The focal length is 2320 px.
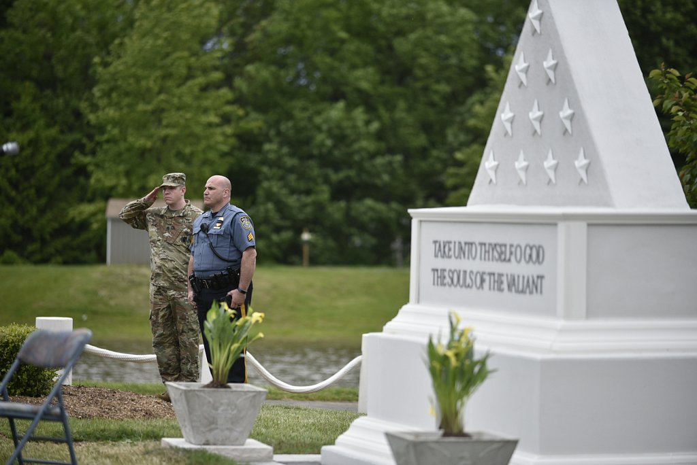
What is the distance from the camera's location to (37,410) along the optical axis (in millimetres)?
13437

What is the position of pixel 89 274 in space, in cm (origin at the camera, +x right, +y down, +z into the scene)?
(-661, 107, 5925)

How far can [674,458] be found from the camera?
13648mm

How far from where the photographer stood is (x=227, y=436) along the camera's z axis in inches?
600

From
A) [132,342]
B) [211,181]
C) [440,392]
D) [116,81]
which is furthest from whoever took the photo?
[116,81]

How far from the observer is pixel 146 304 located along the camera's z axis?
55562mm

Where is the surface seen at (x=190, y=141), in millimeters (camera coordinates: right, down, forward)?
(-4805, -2792, 70812)

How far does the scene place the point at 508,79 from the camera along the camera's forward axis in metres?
16.5

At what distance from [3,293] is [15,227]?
22.5 meters

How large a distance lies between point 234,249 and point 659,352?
6.20m

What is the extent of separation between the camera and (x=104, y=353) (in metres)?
23.5

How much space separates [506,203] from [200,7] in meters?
56.9

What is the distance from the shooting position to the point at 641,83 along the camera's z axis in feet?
49.7

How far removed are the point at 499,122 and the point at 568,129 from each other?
1355mm

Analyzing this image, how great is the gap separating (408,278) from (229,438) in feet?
168

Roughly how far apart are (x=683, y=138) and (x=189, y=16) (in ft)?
164

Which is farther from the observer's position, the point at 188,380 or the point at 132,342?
the point at 132,342

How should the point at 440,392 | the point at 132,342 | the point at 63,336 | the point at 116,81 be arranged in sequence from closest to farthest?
the point at 440,392
the point at 63,336
the point at 132,342
the point at 116,81

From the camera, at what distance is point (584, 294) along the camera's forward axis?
13.5m

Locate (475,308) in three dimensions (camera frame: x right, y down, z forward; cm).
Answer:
(81, 49, 1476)

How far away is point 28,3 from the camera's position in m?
79.3

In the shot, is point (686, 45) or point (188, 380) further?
point (686, 45)

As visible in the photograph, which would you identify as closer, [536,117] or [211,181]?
[536,117]
